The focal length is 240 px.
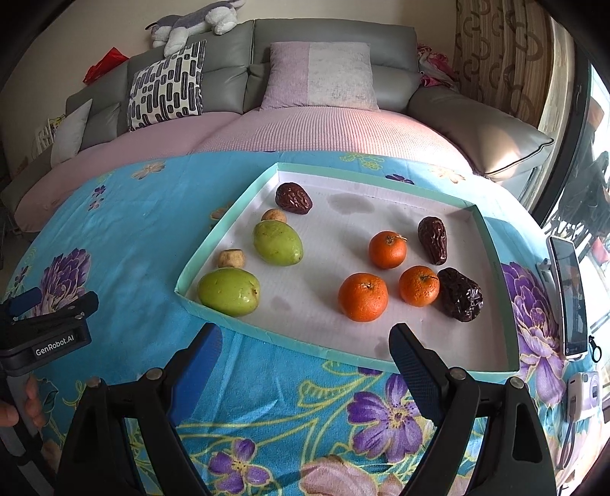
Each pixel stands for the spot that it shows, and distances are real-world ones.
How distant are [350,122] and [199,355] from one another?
1.985ft

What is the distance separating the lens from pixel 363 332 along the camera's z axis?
0.578 ft

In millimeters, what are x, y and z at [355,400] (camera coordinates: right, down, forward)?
(36, 97, 141)

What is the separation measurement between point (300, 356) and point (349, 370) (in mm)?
39

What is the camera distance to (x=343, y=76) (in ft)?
1.99

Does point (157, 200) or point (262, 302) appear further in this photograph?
point (157, 200)

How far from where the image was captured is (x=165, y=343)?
6.50 inches

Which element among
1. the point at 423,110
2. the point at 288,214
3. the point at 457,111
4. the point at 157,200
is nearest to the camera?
the point at 288,214

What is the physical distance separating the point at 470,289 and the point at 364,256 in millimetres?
109

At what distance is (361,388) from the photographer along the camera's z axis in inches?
5.79

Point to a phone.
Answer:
[570,298]

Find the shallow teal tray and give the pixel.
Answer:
(229, 208)

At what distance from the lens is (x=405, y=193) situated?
283 millimetres

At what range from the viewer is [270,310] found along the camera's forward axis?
19.1cm

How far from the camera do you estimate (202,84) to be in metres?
0.74

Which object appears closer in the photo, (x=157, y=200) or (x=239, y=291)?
(x=239, y=291)

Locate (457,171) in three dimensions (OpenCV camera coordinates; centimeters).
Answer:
(32.8, -19.4, 39.2)

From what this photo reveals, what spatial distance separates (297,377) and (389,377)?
0.07 meters

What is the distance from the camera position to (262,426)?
0.13m
